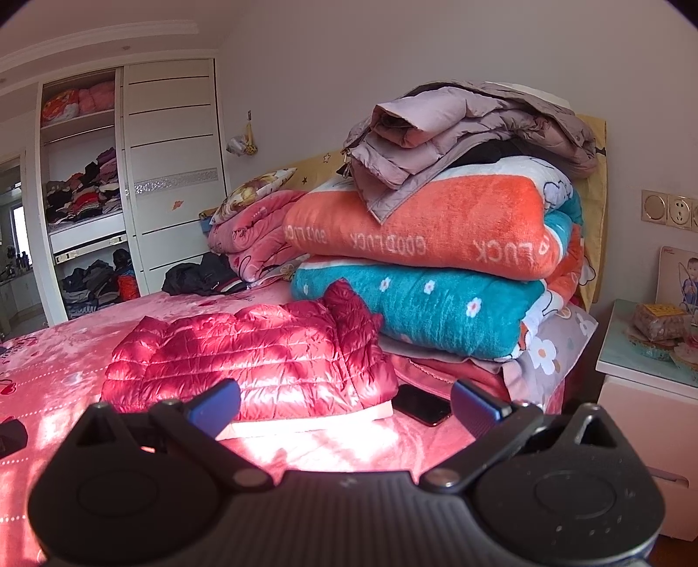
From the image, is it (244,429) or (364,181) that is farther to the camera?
(364,181)

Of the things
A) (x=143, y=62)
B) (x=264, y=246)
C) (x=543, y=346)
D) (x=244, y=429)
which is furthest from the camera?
(x=143, y=62)

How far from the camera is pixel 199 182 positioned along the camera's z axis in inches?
98.12

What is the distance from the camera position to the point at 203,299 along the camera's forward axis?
1.295m

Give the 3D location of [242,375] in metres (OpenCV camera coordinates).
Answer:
(-0.167, 0.107, 0.482)

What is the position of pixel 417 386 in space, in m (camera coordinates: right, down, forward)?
(0.129, 0.154, 0.612)

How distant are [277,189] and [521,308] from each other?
136.6 cm

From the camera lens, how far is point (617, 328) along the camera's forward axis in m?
0.638

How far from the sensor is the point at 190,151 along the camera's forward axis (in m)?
2.369

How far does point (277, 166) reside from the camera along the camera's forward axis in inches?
78.04

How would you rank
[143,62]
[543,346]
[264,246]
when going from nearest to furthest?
1. [543,346]
2. [264,246]
3. [143,62]

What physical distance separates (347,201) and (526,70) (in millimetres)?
817

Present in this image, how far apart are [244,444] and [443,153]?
2.032ft

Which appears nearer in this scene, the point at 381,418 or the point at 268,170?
the point at 381,418

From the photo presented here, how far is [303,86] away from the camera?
1.564 metres

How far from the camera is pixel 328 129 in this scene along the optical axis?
1.532 meters

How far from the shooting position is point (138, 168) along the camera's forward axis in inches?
83.22

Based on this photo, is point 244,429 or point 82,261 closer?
point 244,429

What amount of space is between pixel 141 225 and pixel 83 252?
0.575m

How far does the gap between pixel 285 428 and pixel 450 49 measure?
1341 mm

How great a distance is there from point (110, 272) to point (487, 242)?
9.649ft

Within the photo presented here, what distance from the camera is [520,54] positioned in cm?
75.1

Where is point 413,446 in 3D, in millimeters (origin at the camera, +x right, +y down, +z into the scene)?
(95, 210, 456)
